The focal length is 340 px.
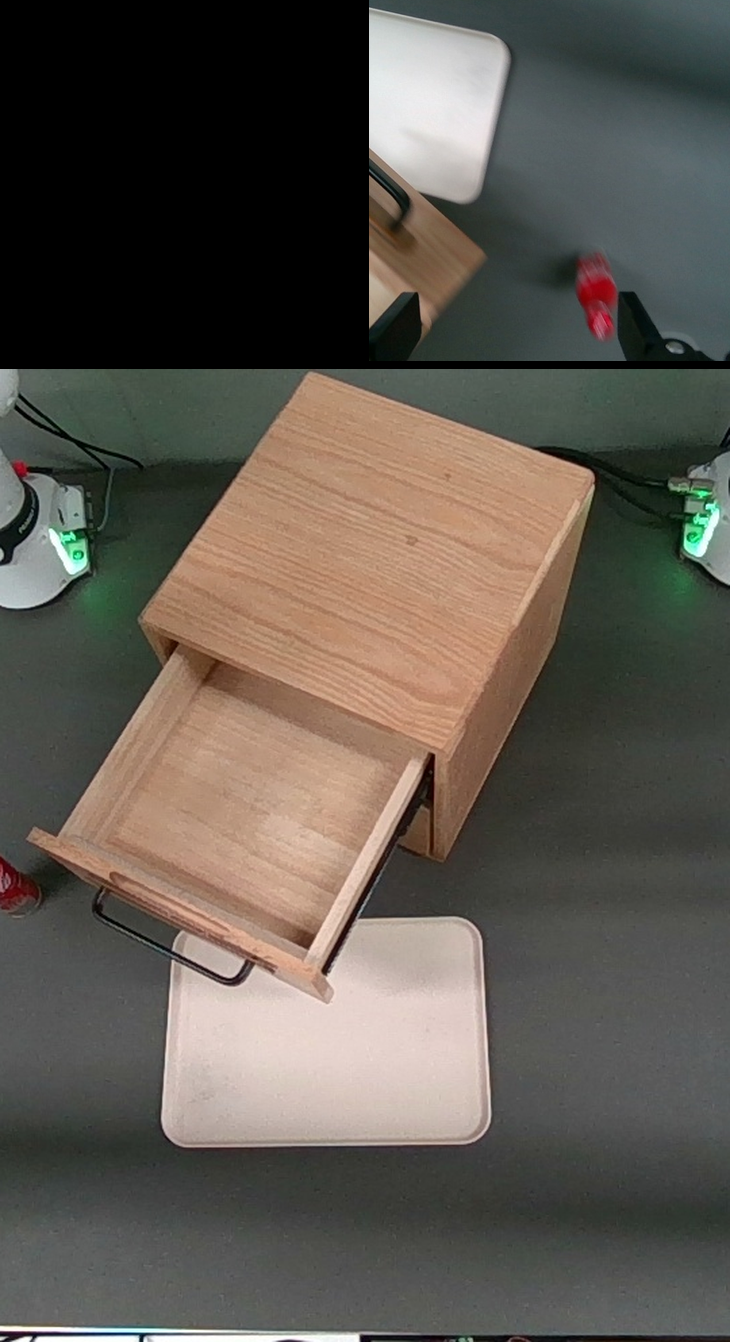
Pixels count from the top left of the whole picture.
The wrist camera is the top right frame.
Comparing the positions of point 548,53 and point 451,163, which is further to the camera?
point 451,163

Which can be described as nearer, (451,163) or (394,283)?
(394,283)

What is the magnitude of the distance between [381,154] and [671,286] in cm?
52.8

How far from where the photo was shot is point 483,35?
52.0cm

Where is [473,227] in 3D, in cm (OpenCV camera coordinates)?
(-12.9, 8.0, 56.4)

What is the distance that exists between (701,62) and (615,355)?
0.492 metres

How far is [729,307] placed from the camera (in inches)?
21.66

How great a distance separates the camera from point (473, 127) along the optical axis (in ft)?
1.776

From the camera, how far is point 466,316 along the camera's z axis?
23.10 inches

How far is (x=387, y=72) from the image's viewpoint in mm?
538

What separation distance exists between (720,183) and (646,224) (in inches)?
4.97

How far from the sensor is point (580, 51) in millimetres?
514

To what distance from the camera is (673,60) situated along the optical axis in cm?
50.7

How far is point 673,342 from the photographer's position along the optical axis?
10.0 centimetres

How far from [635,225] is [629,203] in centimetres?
3.7

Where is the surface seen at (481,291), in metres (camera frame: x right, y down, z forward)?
(-0.119, 0.193, 0.579)

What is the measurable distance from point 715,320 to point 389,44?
2.278 ft

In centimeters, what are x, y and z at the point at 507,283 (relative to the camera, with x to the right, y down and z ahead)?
(-7.2, 17.5, 57.3)

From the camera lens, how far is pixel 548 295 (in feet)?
1.870

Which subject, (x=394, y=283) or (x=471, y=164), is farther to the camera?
(x=471, y=164)

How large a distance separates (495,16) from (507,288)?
44.2 cm
